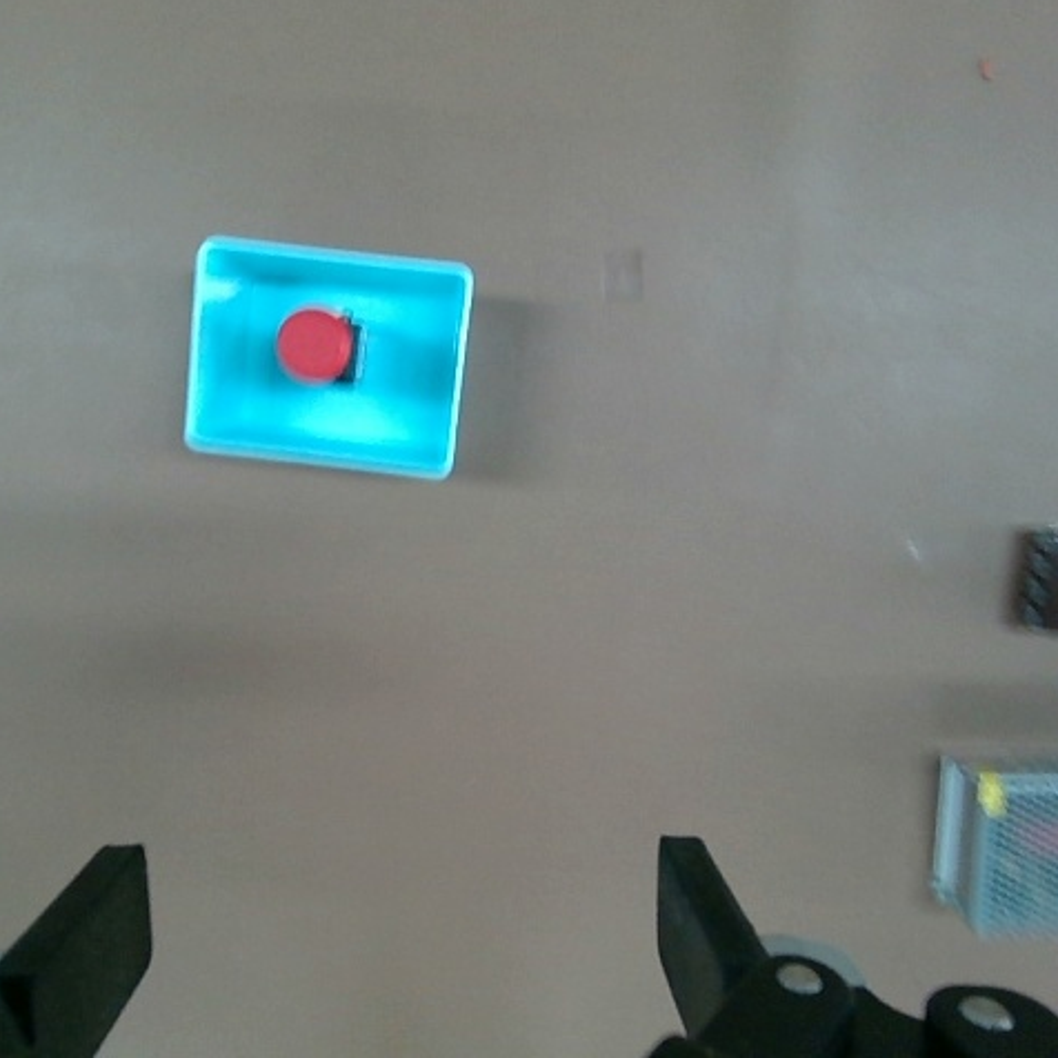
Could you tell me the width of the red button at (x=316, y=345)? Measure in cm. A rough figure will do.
4 centimetres wide.
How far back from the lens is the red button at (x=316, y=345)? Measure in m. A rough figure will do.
Depth: 0.43 metres.
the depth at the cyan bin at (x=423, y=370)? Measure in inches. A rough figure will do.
About 20 inches.
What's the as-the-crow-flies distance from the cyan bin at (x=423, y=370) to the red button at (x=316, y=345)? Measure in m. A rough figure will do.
About 0.10 metres, straight-line.
